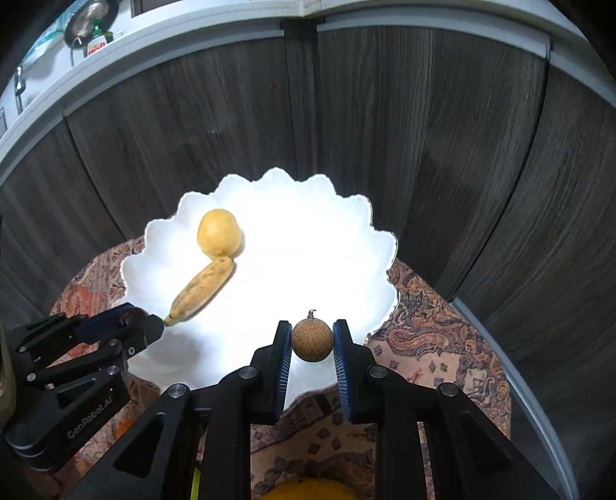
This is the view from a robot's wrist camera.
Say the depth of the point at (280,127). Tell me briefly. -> The estimated depth of the point at (280,127) from the camera is 40.2cm.
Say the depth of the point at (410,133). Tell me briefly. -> The estimated depth of the point at (410,133) from the camera is 23.4cm.
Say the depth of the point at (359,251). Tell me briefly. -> The estimated depth of the point at (359,251) from the camera is 23.8cm.
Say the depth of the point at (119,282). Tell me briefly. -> The estimated depth of the point at (119,282) from the camera is 27.3cm.
